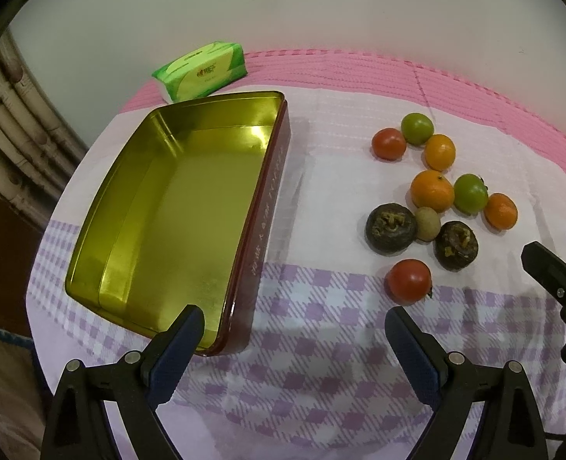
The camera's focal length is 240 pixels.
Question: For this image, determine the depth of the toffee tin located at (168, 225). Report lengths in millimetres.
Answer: around 215 millimetres

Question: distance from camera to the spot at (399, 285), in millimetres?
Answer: around 145 millimetres

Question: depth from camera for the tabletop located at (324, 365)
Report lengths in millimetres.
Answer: around 144 millimetres

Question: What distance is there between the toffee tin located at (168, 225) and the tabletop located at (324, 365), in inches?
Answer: around 7.3 inches

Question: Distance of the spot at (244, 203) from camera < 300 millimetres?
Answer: yes

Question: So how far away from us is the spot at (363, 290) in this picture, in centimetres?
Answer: around 16.4 centimetres

